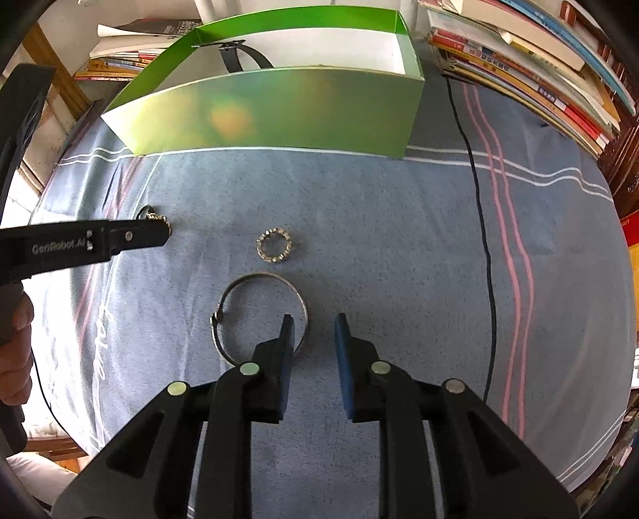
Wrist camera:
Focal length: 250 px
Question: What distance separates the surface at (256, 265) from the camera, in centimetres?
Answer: 15.2 centimetres.

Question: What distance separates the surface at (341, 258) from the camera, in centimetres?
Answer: 14.9 centimetres.

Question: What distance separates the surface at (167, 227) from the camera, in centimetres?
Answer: 14.7 centimetres.

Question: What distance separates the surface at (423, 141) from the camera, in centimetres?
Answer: 17.4 centimetres.

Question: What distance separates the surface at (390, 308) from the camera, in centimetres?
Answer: 13.6 centimetres.

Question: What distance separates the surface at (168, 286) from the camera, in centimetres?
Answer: 15.3 centimetres.

